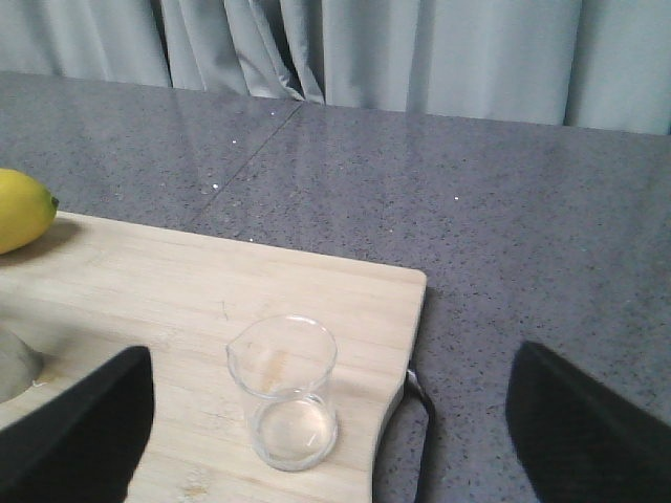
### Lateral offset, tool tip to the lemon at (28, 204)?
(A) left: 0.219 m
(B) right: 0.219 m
A

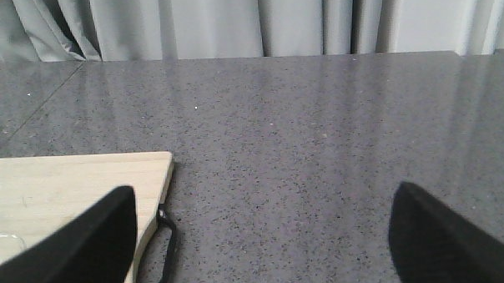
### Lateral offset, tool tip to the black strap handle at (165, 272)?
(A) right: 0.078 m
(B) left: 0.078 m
B

